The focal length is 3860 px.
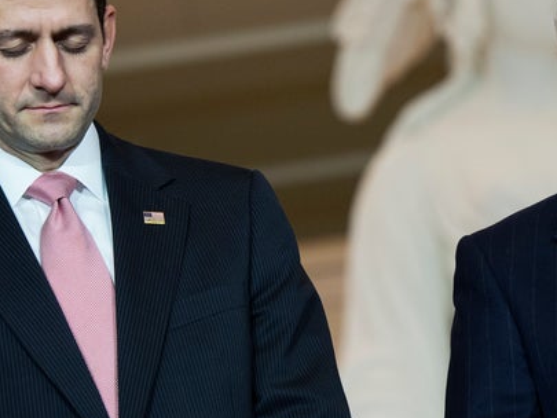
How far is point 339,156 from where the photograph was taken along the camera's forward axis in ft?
35.0

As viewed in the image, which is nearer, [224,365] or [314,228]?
[224,365]

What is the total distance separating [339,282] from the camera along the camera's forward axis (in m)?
10.3

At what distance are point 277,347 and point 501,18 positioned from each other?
490 cm

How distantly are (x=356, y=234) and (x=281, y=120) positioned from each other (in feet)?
1.94

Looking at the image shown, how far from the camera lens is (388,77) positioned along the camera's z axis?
10.8 metres

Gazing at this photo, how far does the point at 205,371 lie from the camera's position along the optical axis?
5.37 meters

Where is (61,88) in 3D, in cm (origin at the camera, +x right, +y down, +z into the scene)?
(-30, -16, 529)

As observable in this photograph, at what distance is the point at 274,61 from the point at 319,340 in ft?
17.5

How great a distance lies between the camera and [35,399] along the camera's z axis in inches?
208

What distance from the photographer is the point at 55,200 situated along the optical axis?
5.52m

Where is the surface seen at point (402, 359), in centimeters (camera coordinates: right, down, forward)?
(32, 39, 998)

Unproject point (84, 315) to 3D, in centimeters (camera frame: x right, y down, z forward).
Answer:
(-27, 15, 540)

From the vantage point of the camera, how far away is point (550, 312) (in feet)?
17.2

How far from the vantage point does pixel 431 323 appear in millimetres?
9972

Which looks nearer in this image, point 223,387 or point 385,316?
point 223,387

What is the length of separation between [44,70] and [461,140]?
488 cm

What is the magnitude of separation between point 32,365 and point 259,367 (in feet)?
1.15

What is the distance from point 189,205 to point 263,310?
25cm

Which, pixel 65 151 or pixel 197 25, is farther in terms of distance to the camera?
pixel 197 25

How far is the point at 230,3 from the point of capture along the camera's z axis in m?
10.9
